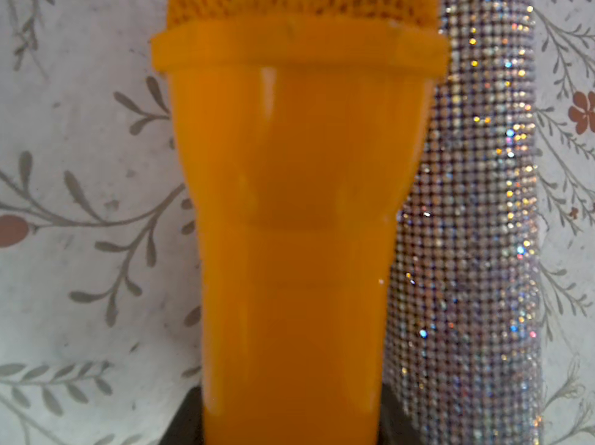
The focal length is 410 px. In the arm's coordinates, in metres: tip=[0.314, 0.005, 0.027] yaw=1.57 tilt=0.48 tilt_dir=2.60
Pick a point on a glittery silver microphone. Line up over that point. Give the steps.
Glittery silver microphone: at (470, 255)
Where the gripper would land: (277, 357)
Offset right in the picture ~ 0.039 m
Offset up in the picture ~ 0.033 m
Picture right, in the arm's axes = (cos(yaw), sin(yaw)) = (cos(1.57), sin(1.57)) = (0.001, 1.000)
Picture up, in the arm's axes = (-sin(yaw), cos(yaw)) = (-1.000, 0.001)
Move = offset right * picture right + offset up * picture up = 0.039 * (0.001, 1.000) + 0.033 * (-1.000, 0.001) = (-0.033, 0.039) m
Goal = tip + move = (0.314, 0.005) + (-0.033, 0.039) = (0.281, 0.044) m
Length of the move = sqrt((-0.033)**2 + 0.039**2) = 0.051 m
Already lined up (within 0.02 m)? 0.051 >= 0.02, so no
